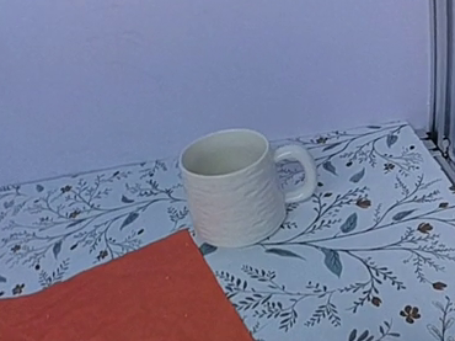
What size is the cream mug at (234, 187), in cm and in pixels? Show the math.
Real span ≈ 12.8 cm
Edge pixels: (188, 198), (315, 170)
Span in the image = √((315 − 188)² + (198 − 170)²) = 130 px
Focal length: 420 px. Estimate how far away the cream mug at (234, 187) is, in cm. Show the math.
Depth = focal length × real span ÷ span in the image = 420 × 12.8 ÷ 130 = 41.4 cm
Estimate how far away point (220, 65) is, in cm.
52.0
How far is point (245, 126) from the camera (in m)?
0.57
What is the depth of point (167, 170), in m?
0.56
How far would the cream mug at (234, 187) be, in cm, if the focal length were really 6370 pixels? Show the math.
Depth = focal length × real span ÷ span in the image = 6370 × 12.8 ÷ 130 = 627.2 cm
